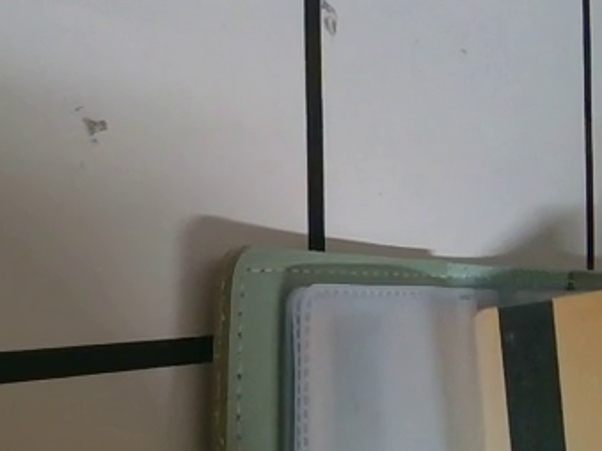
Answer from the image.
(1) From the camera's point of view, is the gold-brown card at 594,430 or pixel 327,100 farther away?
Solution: gold-brown card at 594,430
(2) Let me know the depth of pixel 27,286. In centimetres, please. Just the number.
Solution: 8.6
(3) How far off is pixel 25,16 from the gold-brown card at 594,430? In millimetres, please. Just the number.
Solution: 133
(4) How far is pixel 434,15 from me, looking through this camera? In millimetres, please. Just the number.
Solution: 149
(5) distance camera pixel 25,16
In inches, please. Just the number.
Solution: 3.5
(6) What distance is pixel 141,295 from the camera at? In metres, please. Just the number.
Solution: 0.097
